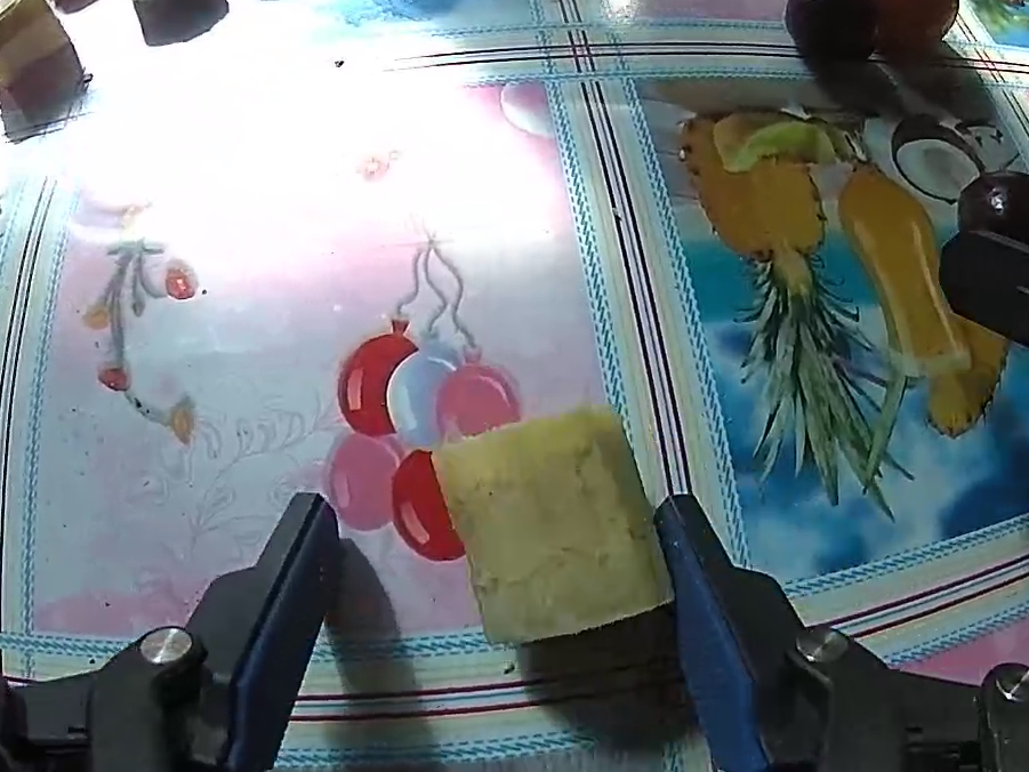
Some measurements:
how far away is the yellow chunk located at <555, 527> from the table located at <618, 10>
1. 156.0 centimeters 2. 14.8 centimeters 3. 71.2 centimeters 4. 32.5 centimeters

2

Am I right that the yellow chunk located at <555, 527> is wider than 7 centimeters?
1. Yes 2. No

2

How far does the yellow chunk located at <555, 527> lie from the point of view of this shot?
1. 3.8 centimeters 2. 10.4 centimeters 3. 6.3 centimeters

2

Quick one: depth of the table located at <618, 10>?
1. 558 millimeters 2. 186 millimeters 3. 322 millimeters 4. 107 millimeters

2

